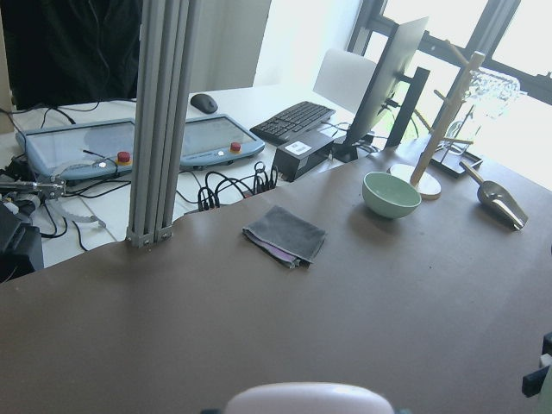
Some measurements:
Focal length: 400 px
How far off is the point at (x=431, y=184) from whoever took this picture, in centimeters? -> 95.9 centimeters.
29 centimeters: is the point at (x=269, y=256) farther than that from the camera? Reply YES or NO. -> YES.
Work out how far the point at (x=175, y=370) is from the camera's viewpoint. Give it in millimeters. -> 472 millimeters.
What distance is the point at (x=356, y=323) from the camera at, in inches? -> 23.3 inches.
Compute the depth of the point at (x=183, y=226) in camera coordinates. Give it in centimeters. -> 65.9 centimeters.
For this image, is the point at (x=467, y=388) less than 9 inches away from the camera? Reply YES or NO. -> NO.
